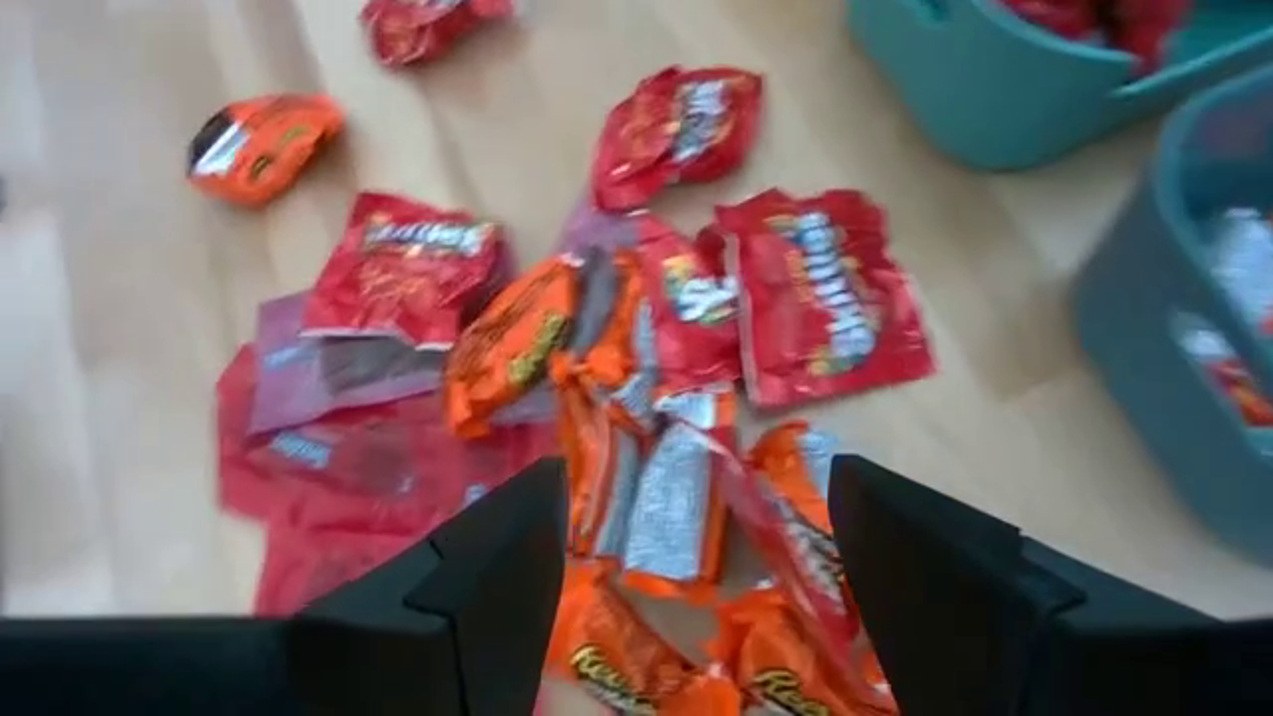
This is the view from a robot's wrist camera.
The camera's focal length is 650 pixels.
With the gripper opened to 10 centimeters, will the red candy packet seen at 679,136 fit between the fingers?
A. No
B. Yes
B
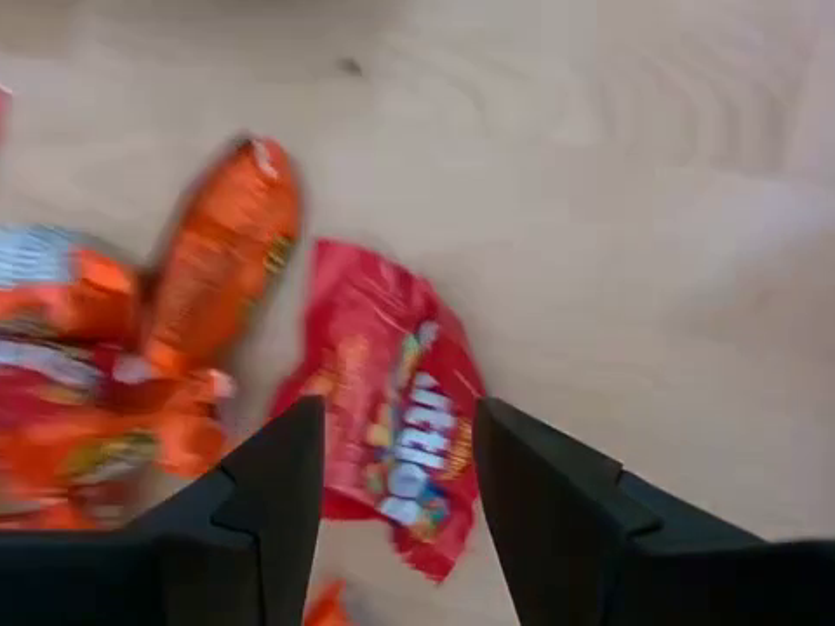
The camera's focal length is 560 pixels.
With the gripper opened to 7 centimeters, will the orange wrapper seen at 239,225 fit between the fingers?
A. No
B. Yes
B
